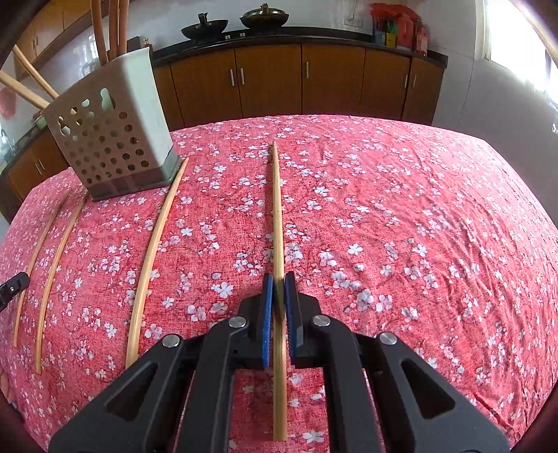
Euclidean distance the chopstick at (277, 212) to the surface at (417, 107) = 177.8 centimeters
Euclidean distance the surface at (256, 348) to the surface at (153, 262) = 11.8 centimeters
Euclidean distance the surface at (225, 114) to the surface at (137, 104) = 123.2 centimeters
